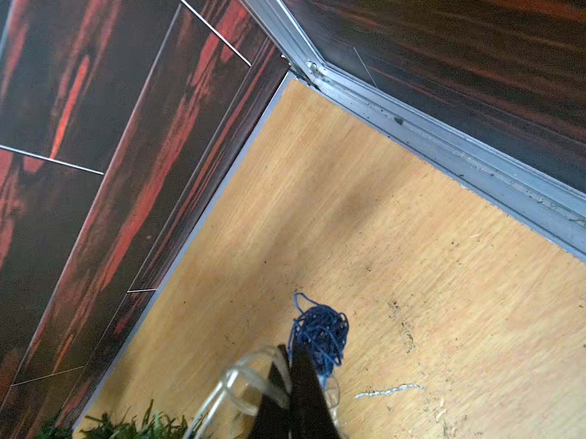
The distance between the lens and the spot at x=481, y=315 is 20 centimetres.
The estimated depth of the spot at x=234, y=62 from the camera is 34 centimetres.
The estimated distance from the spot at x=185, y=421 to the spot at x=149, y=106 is 42 centimetres.
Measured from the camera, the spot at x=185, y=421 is 36 centimetres away.
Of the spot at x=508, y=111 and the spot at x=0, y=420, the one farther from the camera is the spot at x=0, y=420.
